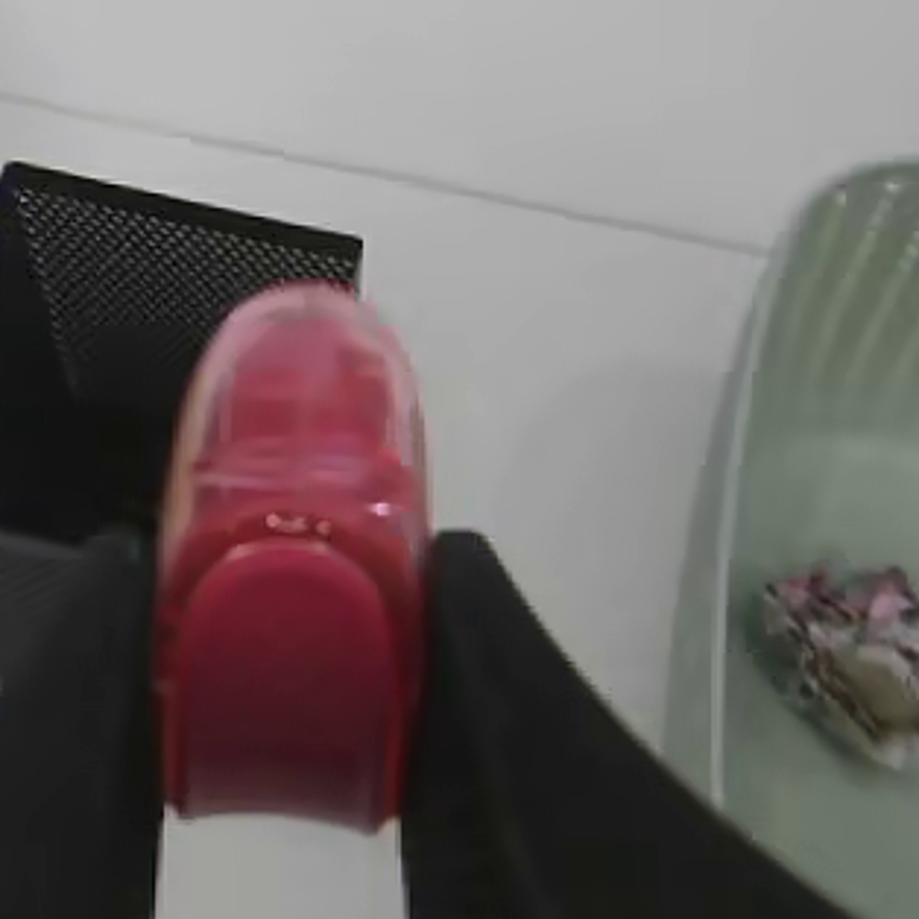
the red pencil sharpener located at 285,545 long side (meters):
0.044
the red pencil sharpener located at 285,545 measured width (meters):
0.019
